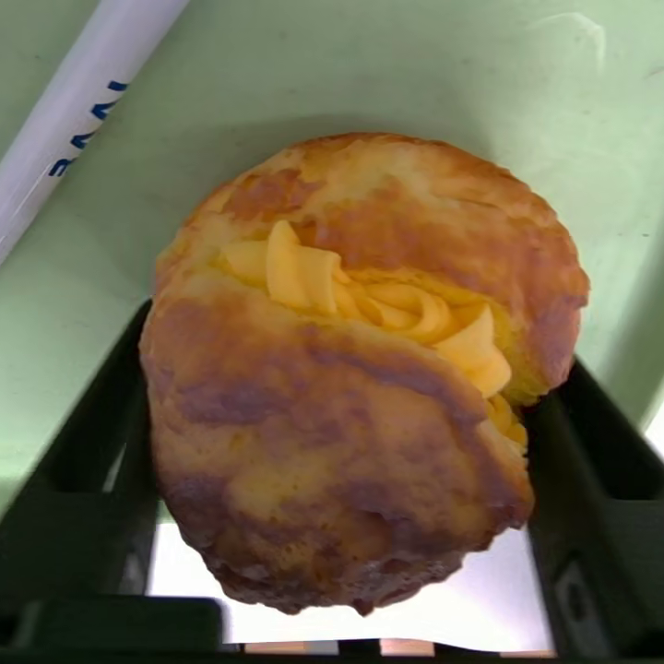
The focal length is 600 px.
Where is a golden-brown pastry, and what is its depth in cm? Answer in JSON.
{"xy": [349, 387], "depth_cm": 7.5}
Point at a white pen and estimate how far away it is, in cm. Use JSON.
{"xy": [42, 174], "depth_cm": 9.7}
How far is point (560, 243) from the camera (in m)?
0.09
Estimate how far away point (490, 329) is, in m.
0.08
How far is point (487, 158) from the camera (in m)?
0.10
